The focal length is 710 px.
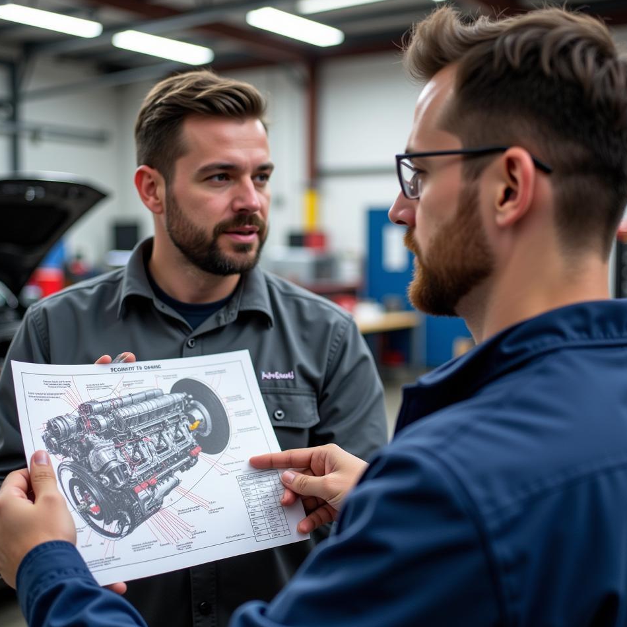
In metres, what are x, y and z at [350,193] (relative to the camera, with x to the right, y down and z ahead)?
(0.55, -1.77, 10.41)

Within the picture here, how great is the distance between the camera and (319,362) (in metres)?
1.65

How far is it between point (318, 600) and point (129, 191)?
12.7 metres

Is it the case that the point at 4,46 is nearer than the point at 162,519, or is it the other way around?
the point at 162,519

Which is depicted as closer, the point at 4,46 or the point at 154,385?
the point at 154,385

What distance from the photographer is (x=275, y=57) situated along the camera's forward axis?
10.1 metres

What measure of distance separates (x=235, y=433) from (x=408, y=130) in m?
8.70

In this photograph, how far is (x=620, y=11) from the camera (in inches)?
320

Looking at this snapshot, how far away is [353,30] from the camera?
31.9 feet

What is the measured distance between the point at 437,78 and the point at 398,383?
293 inches

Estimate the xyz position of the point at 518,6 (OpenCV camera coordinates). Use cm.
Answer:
(237, -355, 819)

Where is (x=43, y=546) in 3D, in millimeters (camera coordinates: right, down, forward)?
(-357, 308, 938)

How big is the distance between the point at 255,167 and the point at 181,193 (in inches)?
7.7

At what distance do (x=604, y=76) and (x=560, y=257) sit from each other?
8.6 inches

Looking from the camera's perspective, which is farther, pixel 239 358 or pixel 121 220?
pixel 121 220

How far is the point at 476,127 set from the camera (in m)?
0.89

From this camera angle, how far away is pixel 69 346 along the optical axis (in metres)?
1.58

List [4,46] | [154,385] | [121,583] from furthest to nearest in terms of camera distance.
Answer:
1. [4,46]
2. [154,385]
3. [121,583]

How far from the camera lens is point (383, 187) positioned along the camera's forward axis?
10112 millimetres

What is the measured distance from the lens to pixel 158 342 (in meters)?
1.63

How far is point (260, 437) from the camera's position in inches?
52.2

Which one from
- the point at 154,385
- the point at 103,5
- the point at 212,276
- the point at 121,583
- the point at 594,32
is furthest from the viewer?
the point at 103,5

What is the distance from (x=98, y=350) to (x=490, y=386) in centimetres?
103
